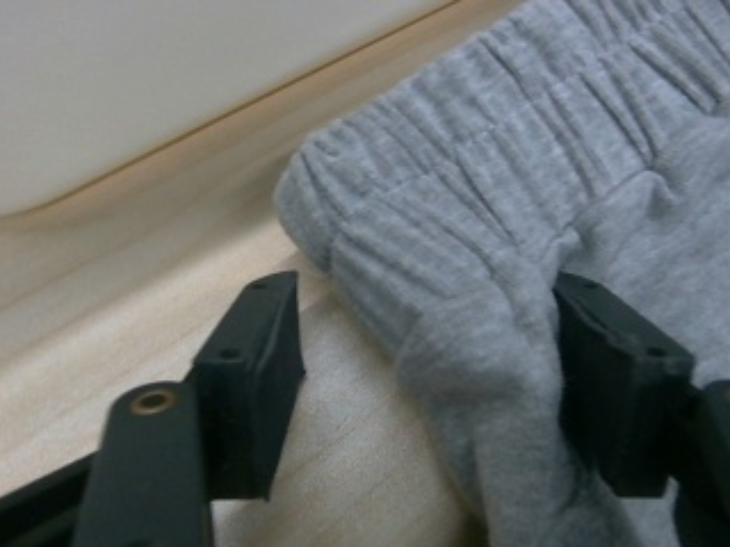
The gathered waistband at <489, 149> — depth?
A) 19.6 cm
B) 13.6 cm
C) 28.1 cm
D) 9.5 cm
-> D
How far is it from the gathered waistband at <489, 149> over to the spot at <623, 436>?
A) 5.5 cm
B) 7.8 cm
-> A
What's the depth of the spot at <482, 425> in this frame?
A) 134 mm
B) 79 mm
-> B
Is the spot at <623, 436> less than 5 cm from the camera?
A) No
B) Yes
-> A
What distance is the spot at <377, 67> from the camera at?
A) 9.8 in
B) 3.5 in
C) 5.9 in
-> C
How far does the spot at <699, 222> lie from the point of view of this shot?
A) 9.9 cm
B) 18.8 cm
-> A
